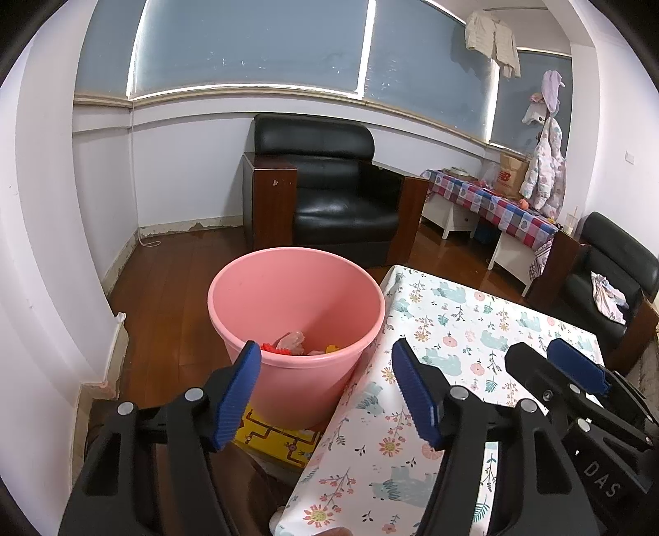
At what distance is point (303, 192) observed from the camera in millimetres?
1336

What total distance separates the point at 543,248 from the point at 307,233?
56.41 inches

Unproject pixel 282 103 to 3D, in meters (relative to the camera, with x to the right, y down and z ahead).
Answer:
(-0.294, -1.138, 1.329)

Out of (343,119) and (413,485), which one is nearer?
(413,485)

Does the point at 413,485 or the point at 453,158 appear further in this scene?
the point at 453,158

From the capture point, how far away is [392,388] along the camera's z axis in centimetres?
24.9

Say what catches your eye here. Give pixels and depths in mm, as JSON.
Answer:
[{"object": "yellow box", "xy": [280, 437], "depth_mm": 365}, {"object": "black armchair", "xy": [329, 190], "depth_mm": 1441}, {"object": "checked cloth", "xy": [494, 205], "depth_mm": 1479}, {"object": "table", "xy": [473, 322], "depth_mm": 360}, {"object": "pink bucket", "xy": [288, 288], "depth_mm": 429}]

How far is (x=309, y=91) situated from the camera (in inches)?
52.22

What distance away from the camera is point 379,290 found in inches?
13.29

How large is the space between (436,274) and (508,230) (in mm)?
649

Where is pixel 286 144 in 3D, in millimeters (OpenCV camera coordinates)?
(-248, -813, 1350)

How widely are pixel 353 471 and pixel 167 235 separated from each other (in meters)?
1.858

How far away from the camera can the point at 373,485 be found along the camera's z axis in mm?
159

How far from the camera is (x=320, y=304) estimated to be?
0.446 metres

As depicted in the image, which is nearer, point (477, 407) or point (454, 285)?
point (477, 407)

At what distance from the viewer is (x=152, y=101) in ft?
3.204

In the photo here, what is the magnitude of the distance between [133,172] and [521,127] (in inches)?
130.69

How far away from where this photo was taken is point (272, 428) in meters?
0.378
